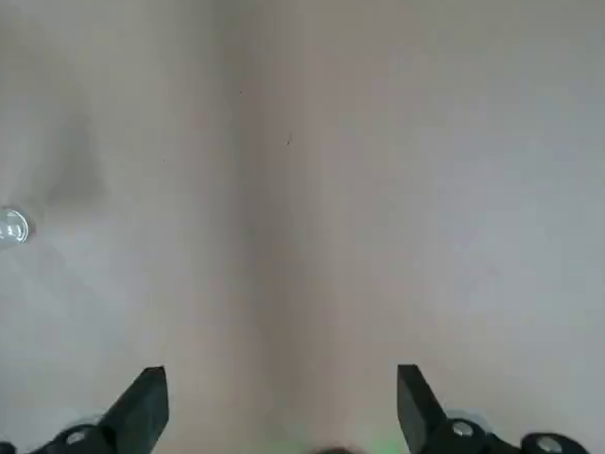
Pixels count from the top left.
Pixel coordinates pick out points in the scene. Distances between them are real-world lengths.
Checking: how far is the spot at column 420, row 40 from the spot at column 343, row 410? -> 61.0cm
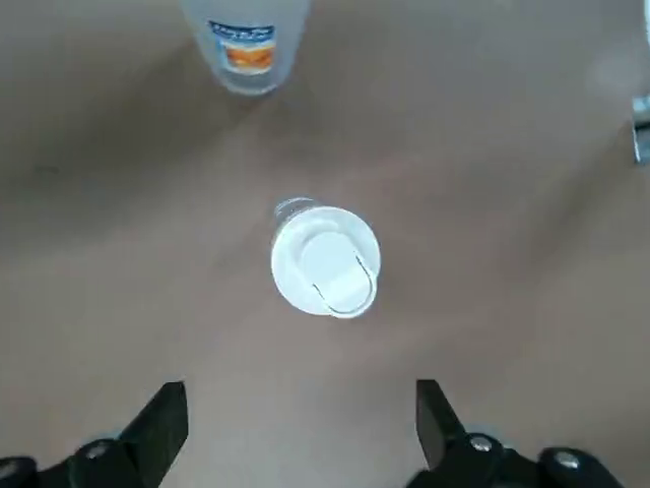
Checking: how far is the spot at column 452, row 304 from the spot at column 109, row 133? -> 42.3cm
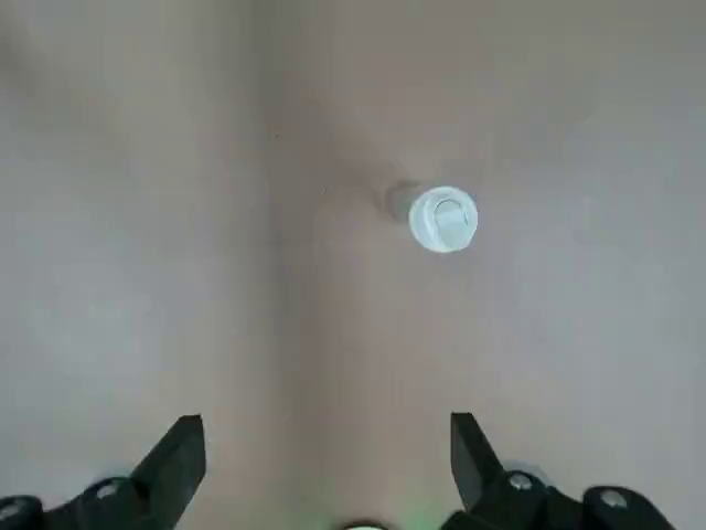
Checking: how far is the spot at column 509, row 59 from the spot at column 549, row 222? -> 22.9cm
